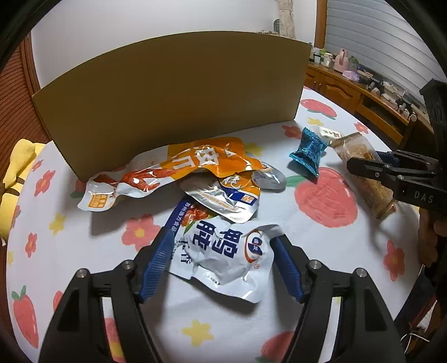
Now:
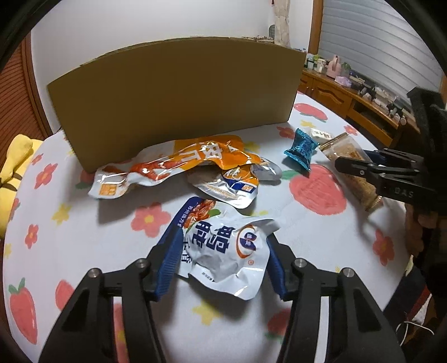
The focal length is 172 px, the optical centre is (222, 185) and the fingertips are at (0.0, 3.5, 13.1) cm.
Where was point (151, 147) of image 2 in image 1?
[144, 153]
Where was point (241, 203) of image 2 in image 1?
[241, 217]
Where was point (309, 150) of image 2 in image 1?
[317, 152]
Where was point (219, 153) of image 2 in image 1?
[215, 158]
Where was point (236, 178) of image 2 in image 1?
[235, 186]
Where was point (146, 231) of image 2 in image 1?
[136, 245]
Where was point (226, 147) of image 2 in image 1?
[223, 151]
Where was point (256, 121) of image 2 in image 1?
[259, 120]
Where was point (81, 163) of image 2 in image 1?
[74, 171]
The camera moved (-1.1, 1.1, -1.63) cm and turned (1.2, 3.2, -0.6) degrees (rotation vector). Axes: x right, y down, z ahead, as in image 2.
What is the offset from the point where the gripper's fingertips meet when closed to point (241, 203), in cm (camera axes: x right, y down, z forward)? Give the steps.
Match in image 1: (241, 217)
Lens distortion: small
Corrected for the turn = (241, 217) rotated by (-1.2, -3.2, 0.6) degrees = (231, 221)
Disparity in y = 221 - 203 = 18 px
Pixels from centre = 221 - 185 = 36 px
Depth = (focal length · move down - pixels from centre · move ahead) / disparity = (172 · 1.1 - 36 · (-1.63)) / 18 = (189.2 - (-58.68)) / 18 = 247.88 / 18 = 13.8 cm
Right of the camera = (x - centre x) · depth / focal length = (241 - 222) · 13.8 / 172 = 1.5 cm
Down from the camera = (y - centre y) · depth / focal length = (203 - 185) · 13.8 / 172 = 1.4 cm
Offset = (right, down, depth) - fingertips = (1.5, 1.4, 13.8) - (0.0, 3.5, 13.1) = (1.5, -2.1, 0.7) cm
If I closed now, would that point be between the fingertips? no
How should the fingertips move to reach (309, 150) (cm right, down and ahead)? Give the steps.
Match in image 1: (317, 152)
Lens distortion: too large to triangulate
Depth by eye ≈ 19.3 cm
Right of the camera ≈ 11.0 cm
Down from the camera ≈ -4.4 cm
Offset = (right, down, depth) - fingertips = (11.0, -4.4, 19.3) - (0.0, 3.5, 13.1) = (11.0, -7.9, 6.2) cm
If I closed now, would that point be between the fingertips? no
